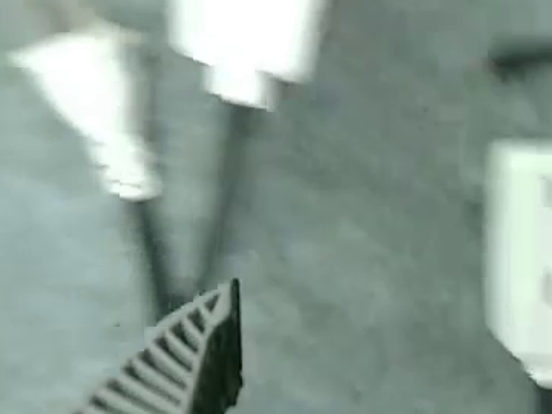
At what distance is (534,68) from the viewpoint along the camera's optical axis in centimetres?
16.6

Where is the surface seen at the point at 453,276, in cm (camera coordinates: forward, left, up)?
(16.9, -4.3, -1.7)

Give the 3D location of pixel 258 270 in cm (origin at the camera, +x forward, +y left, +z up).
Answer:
(16.6, 0.4, -1.5)

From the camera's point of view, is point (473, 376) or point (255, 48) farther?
point (473, 376)

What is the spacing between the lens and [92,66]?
16.2 cm

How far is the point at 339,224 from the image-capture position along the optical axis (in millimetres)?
167

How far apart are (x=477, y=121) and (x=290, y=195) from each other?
0.049m

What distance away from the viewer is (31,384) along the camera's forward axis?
0.542ft

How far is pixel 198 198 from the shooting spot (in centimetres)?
16.5

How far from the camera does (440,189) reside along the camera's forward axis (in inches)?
6.59

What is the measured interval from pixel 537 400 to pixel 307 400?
5.6 cm

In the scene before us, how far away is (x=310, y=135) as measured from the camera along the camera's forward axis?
165mm

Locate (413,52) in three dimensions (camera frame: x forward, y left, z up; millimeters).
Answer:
(165, -33, 37)

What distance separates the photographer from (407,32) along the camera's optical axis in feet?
0.539

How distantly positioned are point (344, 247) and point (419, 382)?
37 mm

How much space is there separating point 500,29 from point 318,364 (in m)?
0.091

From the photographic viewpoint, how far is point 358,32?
16.4cm

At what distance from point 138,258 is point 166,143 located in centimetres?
2.8

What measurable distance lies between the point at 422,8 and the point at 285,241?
0.065m
